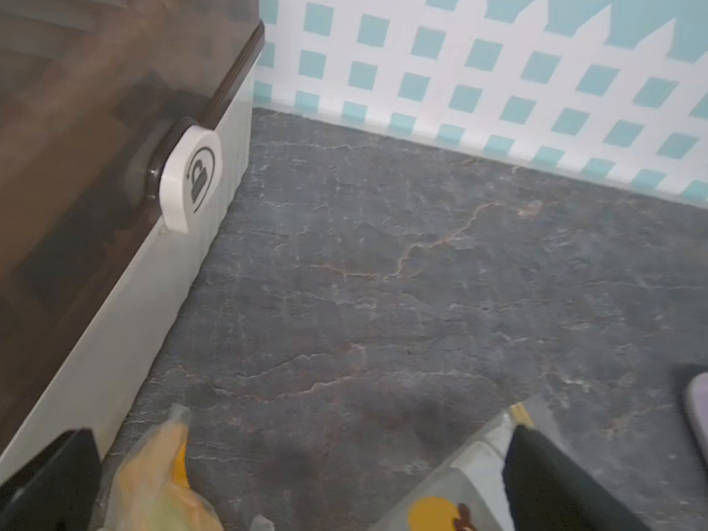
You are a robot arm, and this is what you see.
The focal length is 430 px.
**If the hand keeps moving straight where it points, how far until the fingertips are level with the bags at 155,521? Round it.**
The bags at 155,521: 6 cm.

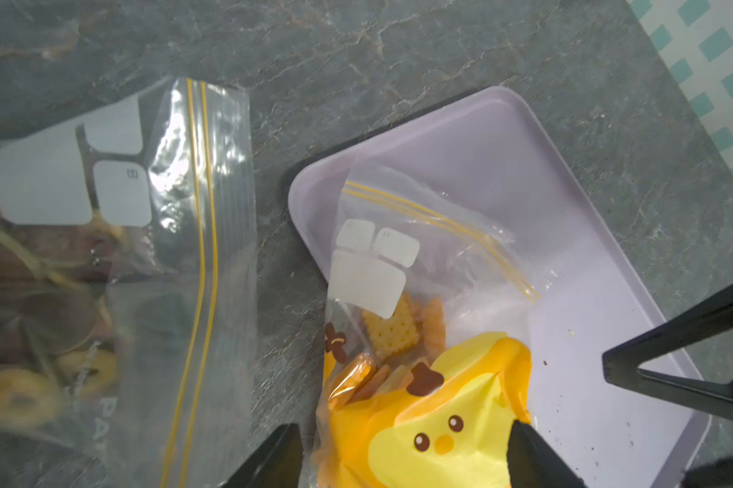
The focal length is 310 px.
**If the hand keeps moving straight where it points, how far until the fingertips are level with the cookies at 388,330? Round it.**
The cookies at 388,330: 9 cm.

